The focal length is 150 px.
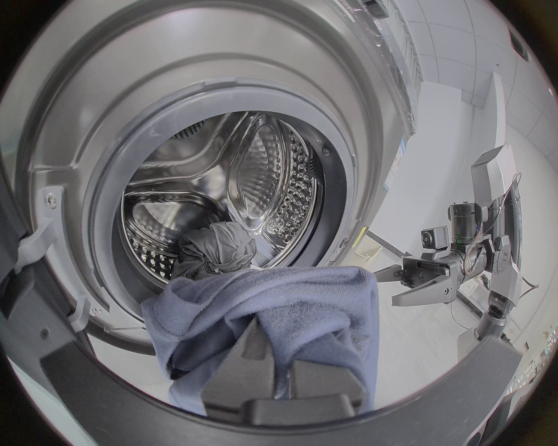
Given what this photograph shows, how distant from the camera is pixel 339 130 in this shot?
13.2 centimetres

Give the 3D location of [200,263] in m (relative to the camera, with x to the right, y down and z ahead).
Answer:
(-0.178, 0.093, 0.317)

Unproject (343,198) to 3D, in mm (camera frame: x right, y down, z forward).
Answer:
(95, -36, 210)

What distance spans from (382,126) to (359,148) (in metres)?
0.06

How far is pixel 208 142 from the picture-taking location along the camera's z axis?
0.30 m

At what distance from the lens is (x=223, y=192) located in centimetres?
38.7

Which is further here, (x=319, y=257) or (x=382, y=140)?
(x=319, y=257)

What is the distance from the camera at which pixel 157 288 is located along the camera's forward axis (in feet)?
0.55

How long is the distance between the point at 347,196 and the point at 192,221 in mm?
394

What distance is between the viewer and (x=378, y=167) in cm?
21.6

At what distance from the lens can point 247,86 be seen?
7.3 centimetres

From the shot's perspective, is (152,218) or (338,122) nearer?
(338,122)

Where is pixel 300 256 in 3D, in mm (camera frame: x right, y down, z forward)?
(45, 71, 310)

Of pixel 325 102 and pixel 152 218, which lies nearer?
pixel 325 102

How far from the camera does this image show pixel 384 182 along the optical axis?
0.26 meters

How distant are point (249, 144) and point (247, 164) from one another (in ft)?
0.18

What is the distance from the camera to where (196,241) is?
312 millimetres

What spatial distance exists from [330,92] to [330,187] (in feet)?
0.43

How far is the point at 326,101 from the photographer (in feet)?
0.36

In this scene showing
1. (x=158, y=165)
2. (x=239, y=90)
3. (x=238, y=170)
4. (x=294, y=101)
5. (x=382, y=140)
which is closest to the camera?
(x=239, y=90)

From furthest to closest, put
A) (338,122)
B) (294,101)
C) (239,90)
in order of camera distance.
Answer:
(338,122) > (294,101) > (239,90)

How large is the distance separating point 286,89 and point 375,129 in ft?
0.49

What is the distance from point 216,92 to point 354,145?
163mm
